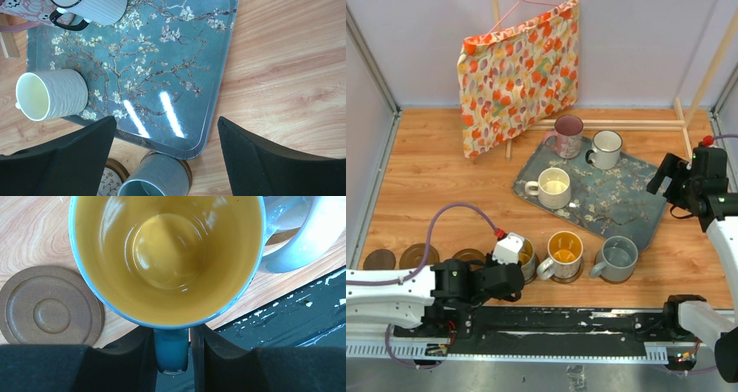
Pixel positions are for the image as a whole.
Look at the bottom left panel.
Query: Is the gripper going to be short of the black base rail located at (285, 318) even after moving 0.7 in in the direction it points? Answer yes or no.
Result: yes
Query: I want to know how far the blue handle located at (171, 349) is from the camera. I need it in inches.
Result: 4.1 in
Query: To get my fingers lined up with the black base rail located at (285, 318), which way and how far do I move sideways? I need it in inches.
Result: right by 5.3 in
